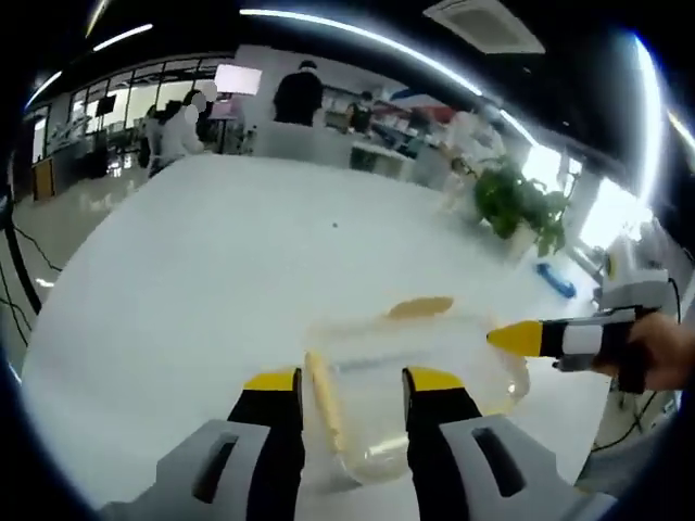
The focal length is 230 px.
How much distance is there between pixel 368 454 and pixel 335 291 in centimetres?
19.2

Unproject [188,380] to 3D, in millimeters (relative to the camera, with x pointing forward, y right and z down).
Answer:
(135, -138, 99)

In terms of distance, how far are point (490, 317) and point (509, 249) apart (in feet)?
1.269

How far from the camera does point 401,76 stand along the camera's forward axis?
361.2 cm

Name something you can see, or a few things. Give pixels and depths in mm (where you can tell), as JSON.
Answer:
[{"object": "white table", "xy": [196, 271], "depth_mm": 238}, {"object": "clear plastic container", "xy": [371, 393]}, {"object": "potted plant", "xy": [515, 205], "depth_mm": 525}]

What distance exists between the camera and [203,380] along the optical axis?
0.142 meters

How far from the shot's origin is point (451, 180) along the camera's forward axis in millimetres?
821

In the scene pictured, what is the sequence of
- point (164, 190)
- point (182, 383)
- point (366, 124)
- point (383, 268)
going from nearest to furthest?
point (182, 383) → point (383, 268) → point (164, 190) → point (366, 124)

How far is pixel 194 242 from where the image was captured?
281 mm

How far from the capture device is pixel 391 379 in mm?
196

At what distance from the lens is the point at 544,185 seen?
0.508m

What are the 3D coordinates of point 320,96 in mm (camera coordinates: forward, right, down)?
(1777, -317, -1592)

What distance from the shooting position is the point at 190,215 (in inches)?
13.25

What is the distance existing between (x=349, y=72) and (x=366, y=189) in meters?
4.336

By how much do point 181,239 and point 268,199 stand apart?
0.756 ft

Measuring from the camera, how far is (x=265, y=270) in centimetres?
27.9

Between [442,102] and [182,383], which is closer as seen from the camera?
[182,383]

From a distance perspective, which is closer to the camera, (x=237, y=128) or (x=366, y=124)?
(x=237, y=128)
